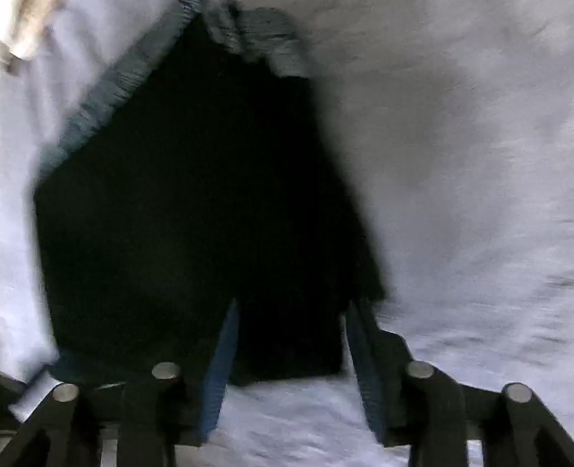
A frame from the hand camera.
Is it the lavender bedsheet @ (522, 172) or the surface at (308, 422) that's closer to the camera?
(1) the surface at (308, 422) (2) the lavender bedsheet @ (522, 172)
2
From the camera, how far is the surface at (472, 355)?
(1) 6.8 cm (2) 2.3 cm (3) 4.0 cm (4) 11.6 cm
4
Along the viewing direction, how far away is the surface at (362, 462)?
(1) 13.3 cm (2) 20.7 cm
1
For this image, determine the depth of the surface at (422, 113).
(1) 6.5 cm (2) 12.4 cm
2
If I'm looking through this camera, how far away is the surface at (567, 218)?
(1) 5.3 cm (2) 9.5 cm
2
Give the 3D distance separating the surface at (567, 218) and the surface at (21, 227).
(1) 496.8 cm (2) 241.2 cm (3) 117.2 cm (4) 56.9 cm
4
